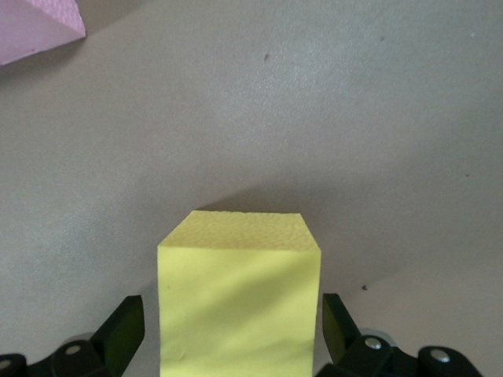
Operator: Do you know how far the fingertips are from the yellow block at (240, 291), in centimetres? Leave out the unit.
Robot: 6.2
